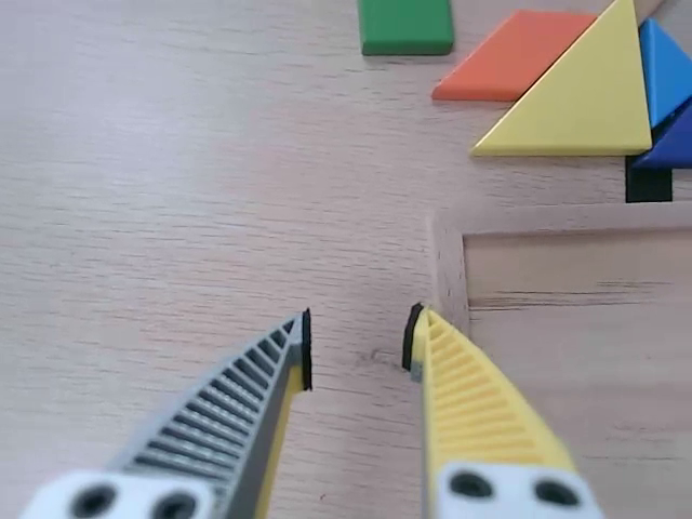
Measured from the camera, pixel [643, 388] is 6.8 inches away.
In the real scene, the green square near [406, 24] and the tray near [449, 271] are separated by 3.8 inches, point to point.
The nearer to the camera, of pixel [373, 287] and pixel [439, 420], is pixel [439, 420].
